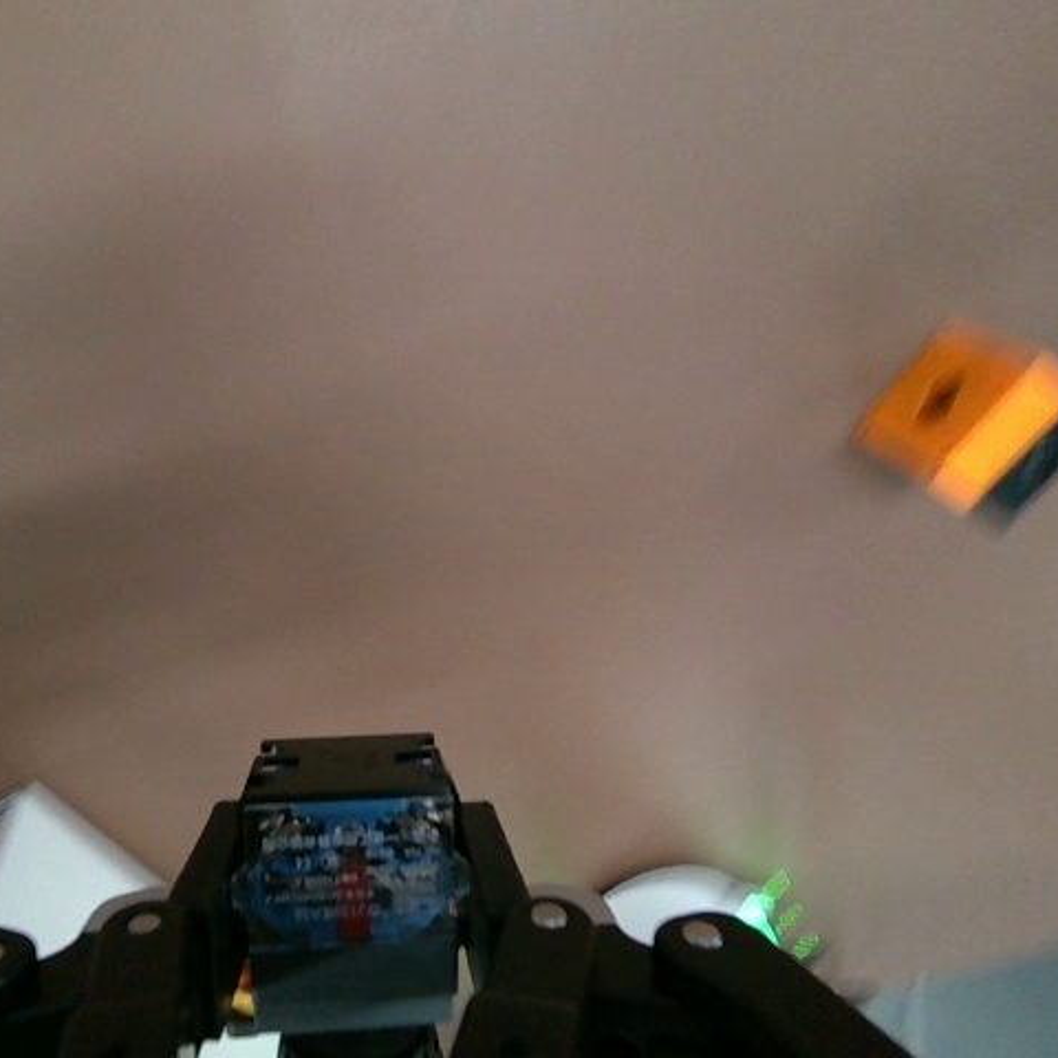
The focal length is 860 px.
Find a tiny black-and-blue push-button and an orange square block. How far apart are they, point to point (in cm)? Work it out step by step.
Tiny black-and-blue push-button: at (1039, 459), depth: about 45.4 cm
Orange square block: at (975, 422), depth: about 44.7 cm
Offset across the image: about 4.4 cm
Depth offset = 45.4 - 44.7 = 0.7 cm
Distance = sqrt(offset across the image^2 + depth offset^2) = sqrt(4.4^2 + 0.7^2) = 4.5 cm
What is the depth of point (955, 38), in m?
0.421
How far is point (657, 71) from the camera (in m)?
0.414
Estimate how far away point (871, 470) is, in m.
0.532
